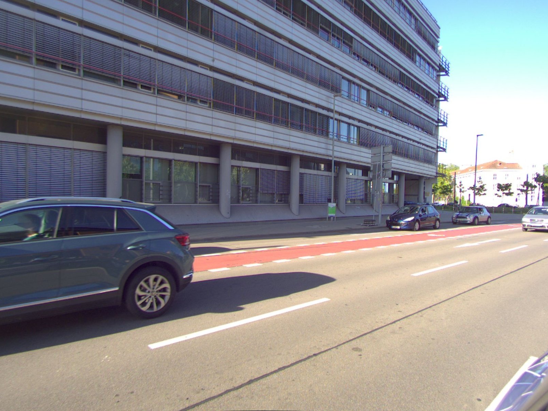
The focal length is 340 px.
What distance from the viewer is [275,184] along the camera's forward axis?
22059 millimetres

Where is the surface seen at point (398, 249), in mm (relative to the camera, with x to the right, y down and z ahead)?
(4116, 1400, 11371)

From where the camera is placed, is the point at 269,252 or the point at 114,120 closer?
the point at 269,252

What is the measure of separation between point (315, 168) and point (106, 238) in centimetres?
2211

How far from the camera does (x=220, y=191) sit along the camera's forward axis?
61.3 feet

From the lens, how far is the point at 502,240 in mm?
14335

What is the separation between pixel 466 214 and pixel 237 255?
2257 centimetres

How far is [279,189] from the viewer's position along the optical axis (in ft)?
73.4

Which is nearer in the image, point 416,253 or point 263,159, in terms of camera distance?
point 416,253

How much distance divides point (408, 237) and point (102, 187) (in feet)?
44.2

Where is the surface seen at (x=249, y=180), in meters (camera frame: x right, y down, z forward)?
(-1.49, -1.46, 20.82)

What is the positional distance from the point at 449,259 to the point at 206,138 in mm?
12321

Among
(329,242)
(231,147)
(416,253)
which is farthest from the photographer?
(231,147)

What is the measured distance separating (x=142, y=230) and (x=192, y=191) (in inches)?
534

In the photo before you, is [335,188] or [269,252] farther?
[335,188]

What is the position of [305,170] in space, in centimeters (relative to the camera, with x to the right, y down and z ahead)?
(223, -241, 2422)

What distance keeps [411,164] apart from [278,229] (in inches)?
937

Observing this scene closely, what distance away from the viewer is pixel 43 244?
3.67 meters

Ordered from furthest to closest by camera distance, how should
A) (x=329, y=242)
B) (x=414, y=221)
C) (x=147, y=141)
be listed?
1. (x=414, y=221)
2. (x=147, y=141)
3. (x=329, y=242)

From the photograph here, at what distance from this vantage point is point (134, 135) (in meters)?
15.3

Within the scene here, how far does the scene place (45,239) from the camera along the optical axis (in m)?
3.73

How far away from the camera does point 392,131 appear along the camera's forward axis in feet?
107

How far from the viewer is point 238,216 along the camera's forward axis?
18.9m
